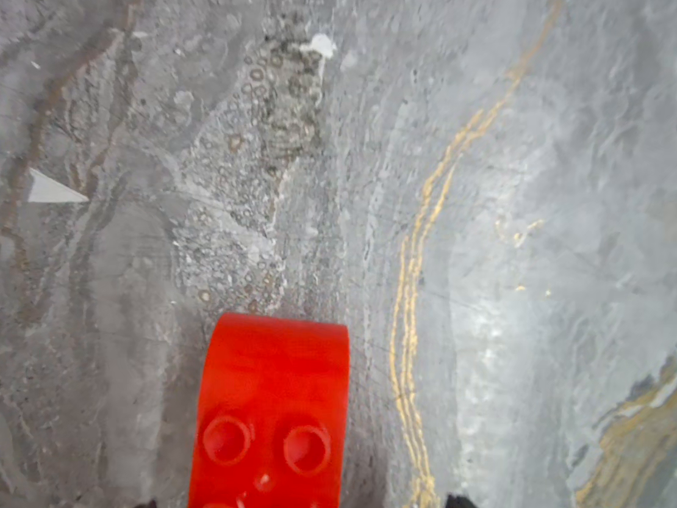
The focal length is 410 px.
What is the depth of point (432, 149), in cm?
12.6
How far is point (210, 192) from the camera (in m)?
0.127
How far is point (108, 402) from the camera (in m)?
0.124
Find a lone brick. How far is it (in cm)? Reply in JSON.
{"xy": [271, 449], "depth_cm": 8.5}
